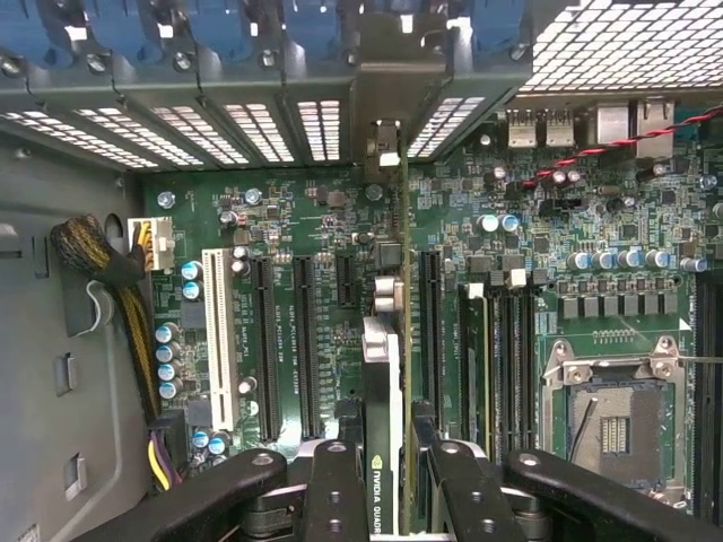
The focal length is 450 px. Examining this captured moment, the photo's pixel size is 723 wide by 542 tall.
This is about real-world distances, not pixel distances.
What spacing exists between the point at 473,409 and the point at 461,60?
0.557ft

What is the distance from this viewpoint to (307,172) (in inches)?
8.54

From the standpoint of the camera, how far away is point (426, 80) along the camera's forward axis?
11.2cm

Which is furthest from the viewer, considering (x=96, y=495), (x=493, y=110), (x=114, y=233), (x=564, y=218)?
(x=564, y=218)

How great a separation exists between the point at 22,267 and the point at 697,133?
0.977 feet

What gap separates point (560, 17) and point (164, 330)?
0.200 meters

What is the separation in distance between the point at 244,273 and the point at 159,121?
0.306 ft

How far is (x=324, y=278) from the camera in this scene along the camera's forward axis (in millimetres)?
220

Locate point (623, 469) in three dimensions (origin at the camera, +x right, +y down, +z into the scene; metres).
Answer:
(0.138, 0.101, 0.231)

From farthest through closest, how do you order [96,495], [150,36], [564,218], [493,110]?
1. [564,218]
2. [96,495]
3. [493,110]
4. [150,36]

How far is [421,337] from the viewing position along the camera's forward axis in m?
0.222

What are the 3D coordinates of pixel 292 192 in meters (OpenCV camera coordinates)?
(-0.033, -0.041, 0.217)

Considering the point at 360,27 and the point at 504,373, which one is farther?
the point at 504,373

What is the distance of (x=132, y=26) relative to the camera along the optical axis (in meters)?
0.094

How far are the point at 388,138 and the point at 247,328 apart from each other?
0.116m

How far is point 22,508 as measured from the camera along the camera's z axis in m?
0.136

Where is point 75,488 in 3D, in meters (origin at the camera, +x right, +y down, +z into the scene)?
(-0.106, 0.078, 0.163)

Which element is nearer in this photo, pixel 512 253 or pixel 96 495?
pixel 96 495

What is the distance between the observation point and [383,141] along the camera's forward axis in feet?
0.522

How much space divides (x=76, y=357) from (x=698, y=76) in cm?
26.3

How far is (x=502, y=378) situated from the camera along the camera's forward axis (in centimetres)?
22.4

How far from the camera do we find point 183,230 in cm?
21.6
